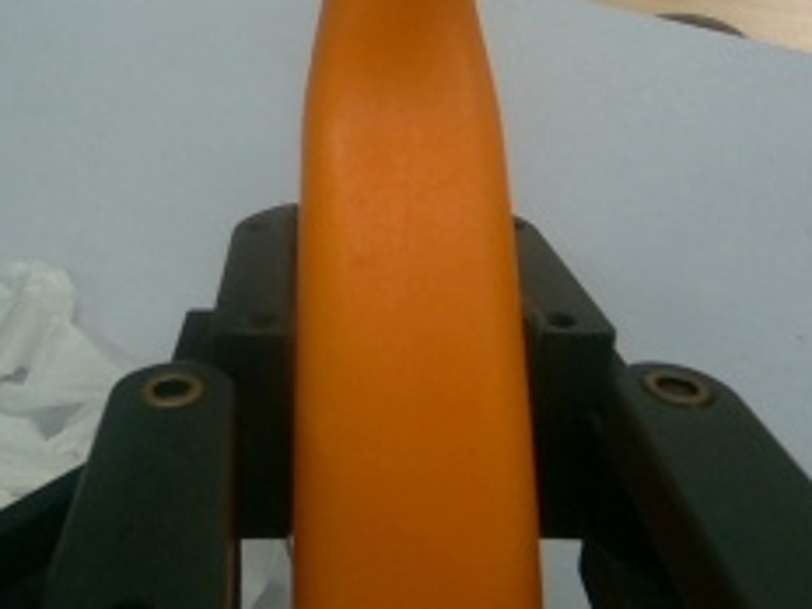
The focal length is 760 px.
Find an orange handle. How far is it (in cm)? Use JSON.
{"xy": [418, 502], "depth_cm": 6.7}
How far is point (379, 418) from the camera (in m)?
0.07
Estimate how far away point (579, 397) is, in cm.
7.8
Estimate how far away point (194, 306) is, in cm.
21.8
